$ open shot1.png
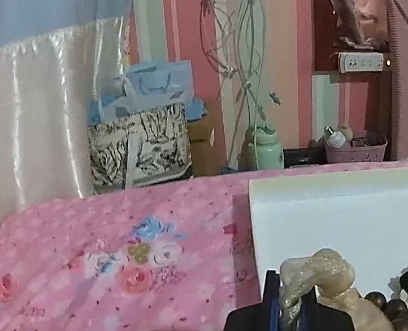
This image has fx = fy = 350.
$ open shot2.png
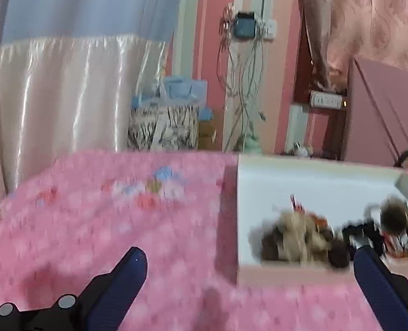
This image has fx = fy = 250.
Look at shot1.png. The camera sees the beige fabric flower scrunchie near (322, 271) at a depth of 4.6 inches.
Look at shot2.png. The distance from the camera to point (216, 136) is 41.7 inches.
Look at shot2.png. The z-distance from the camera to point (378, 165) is 37.4 inches.
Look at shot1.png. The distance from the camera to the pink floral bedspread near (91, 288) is 12.1 inches.
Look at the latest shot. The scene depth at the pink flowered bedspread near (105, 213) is 11.9 inches.
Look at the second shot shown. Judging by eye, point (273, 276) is 7.9 inches from the camera.
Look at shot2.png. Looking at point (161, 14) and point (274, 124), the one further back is point (274, 124).
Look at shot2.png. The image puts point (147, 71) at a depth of 40.8 inches.
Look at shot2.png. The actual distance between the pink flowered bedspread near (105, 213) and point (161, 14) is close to 36.3 inches.
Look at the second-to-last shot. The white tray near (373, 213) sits 14.0 inches from the camera.
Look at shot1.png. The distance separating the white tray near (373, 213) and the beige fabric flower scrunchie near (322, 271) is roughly 11.0 inches.
